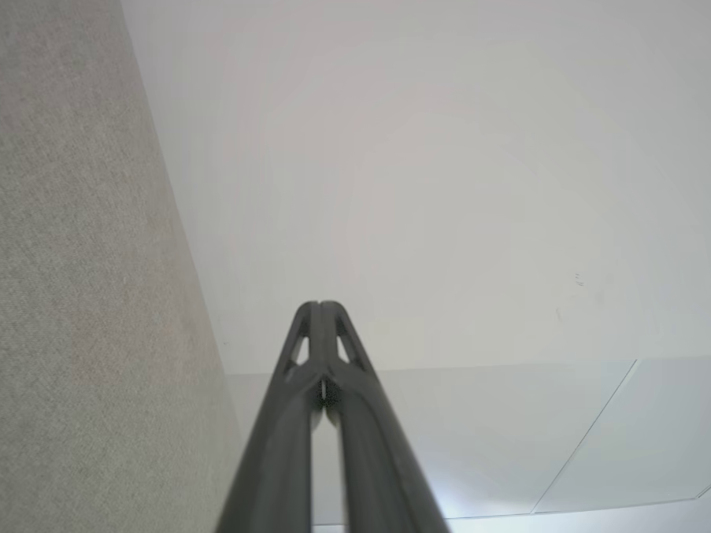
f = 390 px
The point at [44, 394] is less than 10 cm from camera, true? -> no
Okay, how far behind the point at [105, 128] does the point at [290, 70] sit, in cm? -> 18.1 cm
Which is the more faraway one, the point at [22, 100] or the point at [710, 11]? -> the point at [710, 11]
Need depth of the point at [112, 155] from the camera. (Unit: cm) -> 25.2 cm
What distance is the point at [520, 104] from the camera at, in cm? -> 47.6 cm
